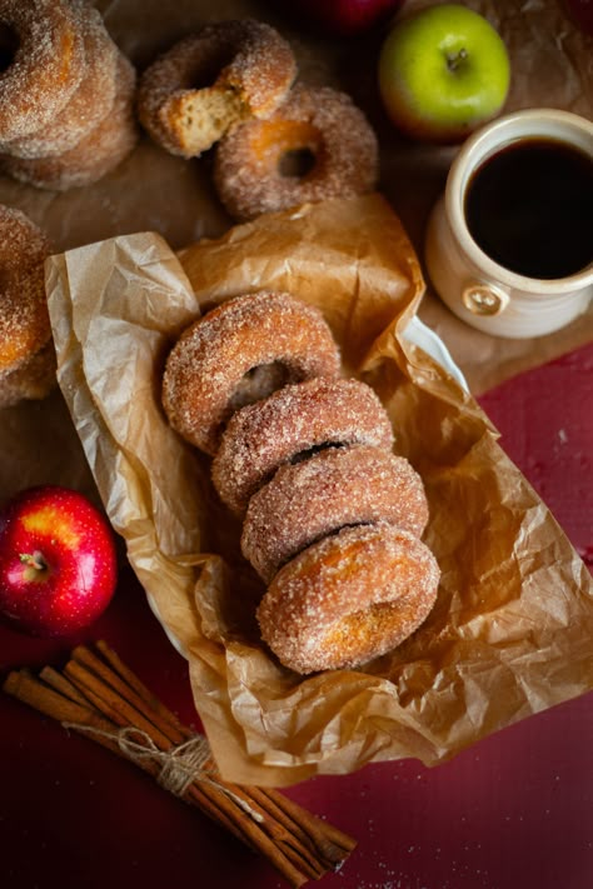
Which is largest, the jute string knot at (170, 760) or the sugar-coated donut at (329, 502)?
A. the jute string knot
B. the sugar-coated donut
A
